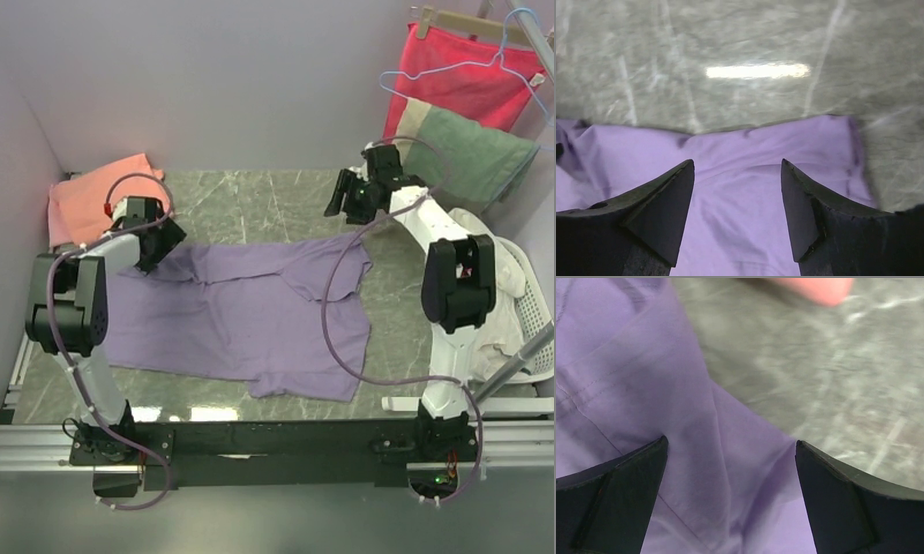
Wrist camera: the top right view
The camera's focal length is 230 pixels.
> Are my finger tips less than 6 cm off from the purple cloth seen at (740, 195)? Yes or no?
no
